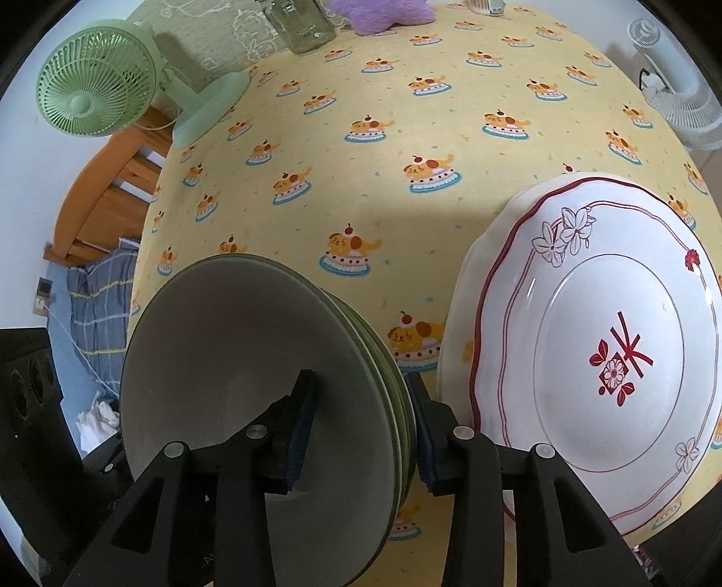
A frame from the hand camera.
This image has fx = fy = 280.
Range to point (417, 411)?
8.9 cm.
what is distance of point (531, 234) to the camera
9.7 cm.
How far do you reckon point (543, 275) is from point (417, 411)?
7.9 cm.
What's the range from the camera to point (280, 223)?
21.0 cm.
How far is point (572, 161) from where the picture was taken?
13.7 cm.
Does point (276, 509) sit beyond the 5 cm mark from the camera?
Yes.
